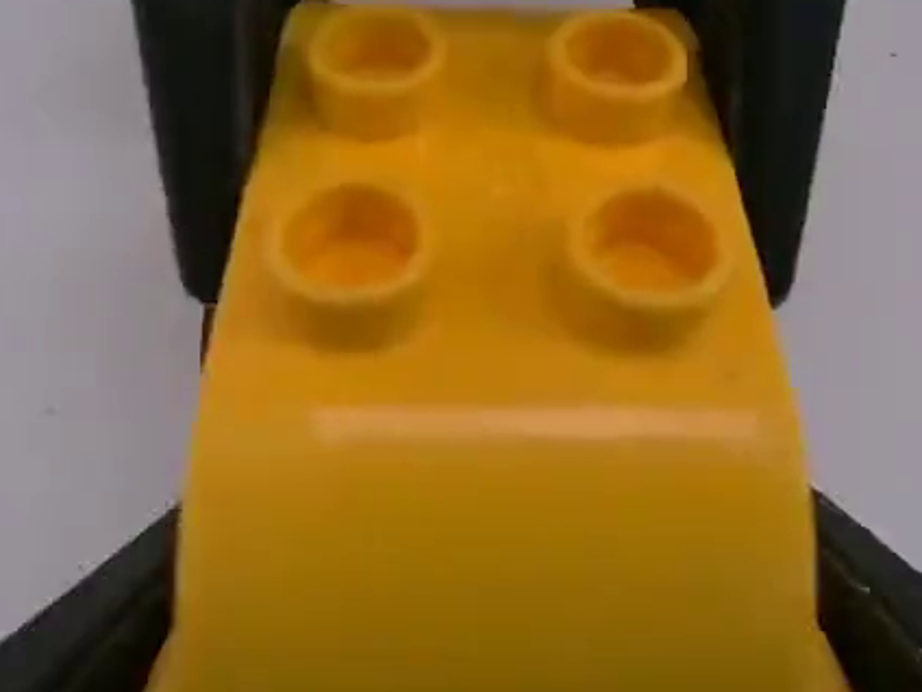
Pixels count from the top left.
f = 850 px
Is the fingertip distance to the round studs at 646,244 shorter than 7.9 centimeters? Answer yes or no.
yes
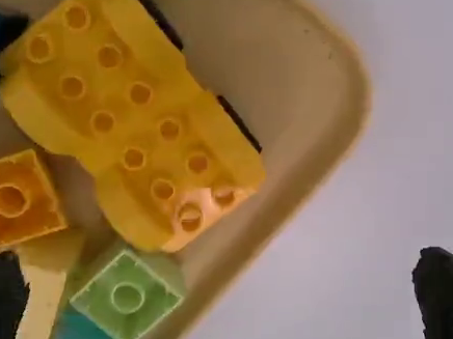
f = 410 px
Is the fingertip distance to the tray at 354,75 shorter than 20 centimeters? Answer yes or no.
yes
